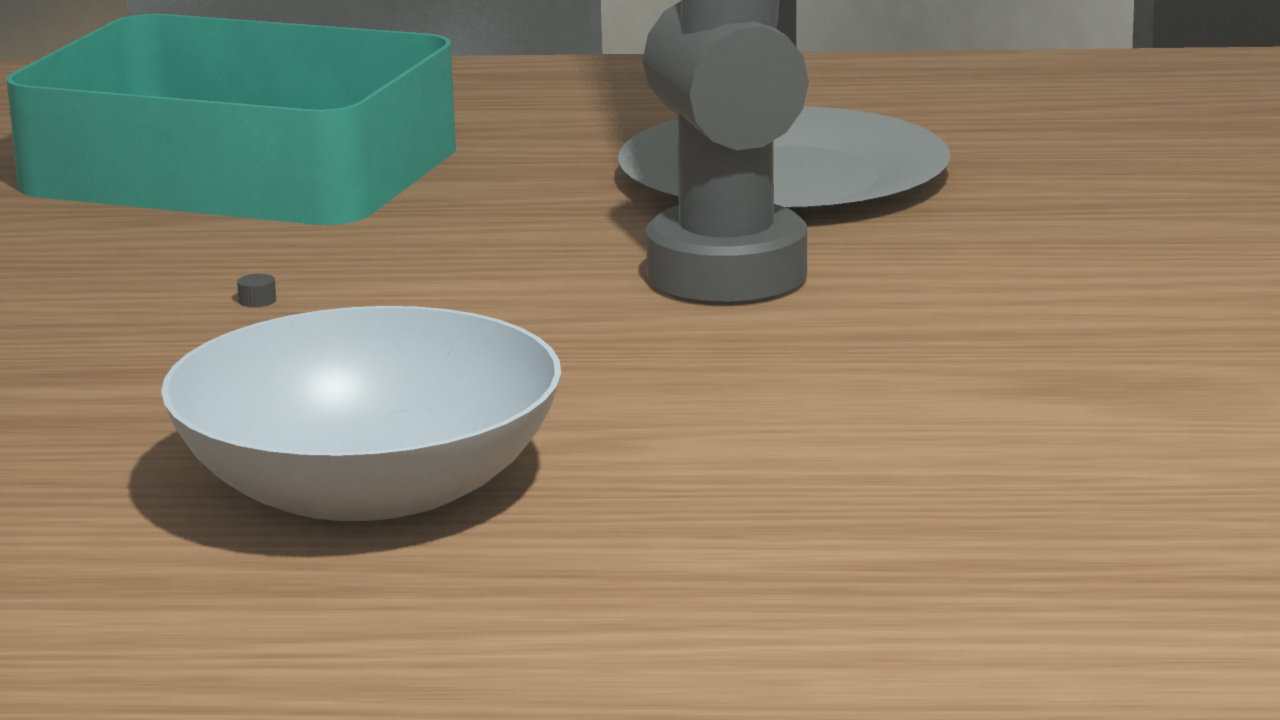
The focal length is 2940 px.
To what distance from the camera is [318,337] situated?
1490 millimetres

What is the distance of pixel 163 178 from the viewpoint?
181.9cm

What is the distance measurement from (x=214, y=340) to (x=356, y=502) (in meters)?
0.157

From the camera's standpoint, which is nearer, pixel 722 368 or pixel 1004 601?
pixel 1004 601

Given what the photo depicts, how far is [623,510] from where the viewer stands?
1395mm

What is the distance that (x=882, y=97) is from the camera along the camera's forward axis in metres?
2.018

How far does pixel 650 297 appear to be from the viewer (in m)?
1.663

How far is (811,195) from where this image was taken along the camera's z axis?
5.945 ft

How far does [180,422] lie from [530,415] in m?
0.162

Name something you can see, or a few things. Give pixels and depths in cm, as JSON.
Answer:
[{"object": "bowl", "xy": [362, 407], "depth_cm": 148.3}]

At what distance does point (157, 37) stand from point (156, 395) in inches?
20.16

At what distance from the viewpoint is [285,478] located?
1.335m

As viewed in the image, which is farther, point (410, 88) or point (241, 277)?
point (410, 88)

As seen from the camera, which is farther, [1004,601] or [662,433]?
[662,433]

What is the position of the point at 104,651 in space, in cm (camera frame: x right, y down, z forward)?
(-23.1, 12.6, 127.1)

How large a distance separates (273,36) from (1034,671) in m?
0.904

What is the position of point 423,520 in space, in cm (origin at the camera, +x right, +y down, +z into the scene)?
(-10.2, 7.6, 138.9)

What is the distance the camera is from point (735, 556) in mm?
1345
